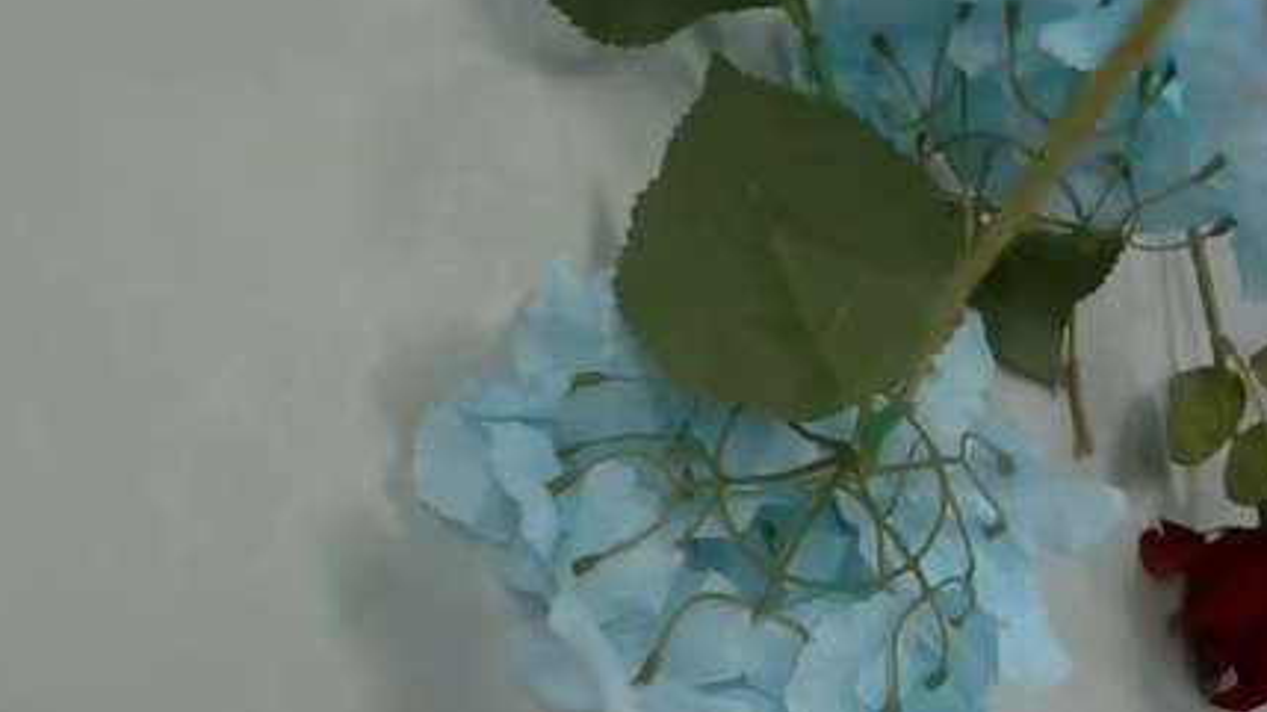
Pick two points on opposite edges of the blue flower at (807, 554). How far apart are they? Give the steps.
Physical span ~ 17.2 cm
Endpoints: (424, 426), (1052, 636)
Apparent span = sqrt((1052 - 424)**2 + (636 - 426)**2) = 662 px
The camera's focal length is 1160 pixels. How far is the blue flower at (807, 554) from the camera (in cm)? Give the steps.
Depth = focal length * physical span / apparent span = 1160 * 17.2 / 662 = 30.1 cm
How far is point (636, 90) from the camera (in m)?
0.342
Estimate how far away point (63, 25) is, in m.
0.255
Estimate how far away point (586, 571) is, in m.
0.277
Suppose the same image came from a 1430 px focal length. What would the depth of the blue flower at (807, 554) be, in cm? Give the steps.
Depth = focal length * physical span / apparent span = 1430 * 17.2 / 662 = 37.2 cm
